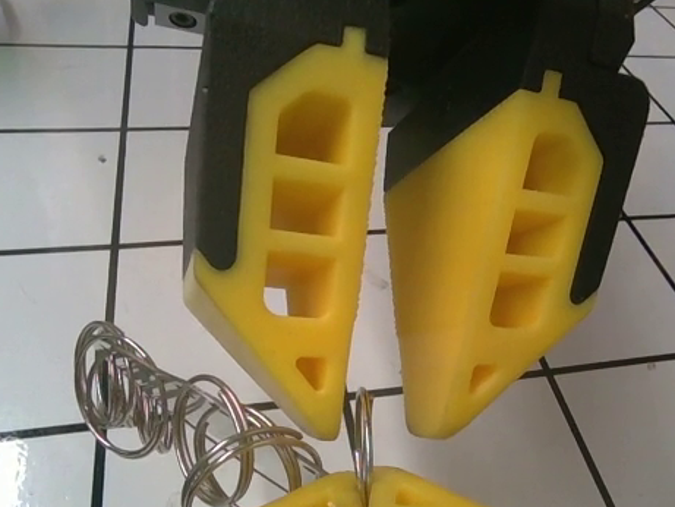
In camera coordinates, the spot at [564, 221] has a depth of 10.1 cm.
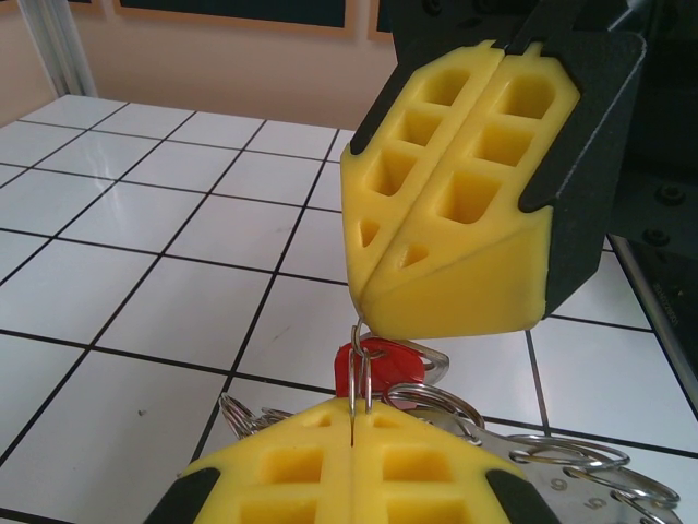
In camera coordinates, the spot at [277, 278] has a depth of 35.0 cm.
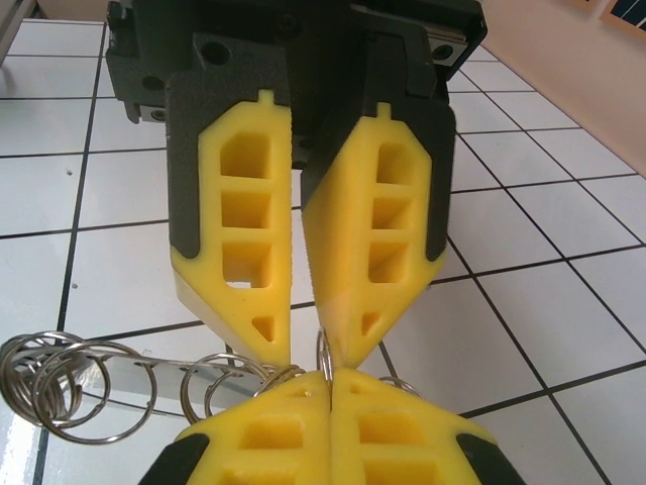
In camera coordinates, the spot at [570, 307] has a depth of 31.9 cm.
